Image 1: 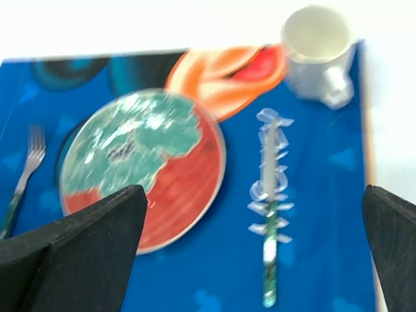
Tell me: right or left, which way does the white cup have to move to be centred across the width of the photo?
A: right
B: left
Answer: B
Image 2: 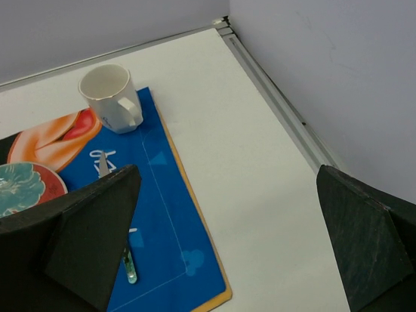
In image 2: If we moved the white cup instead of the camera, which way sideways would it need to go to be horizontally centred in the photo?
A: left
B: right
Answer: B
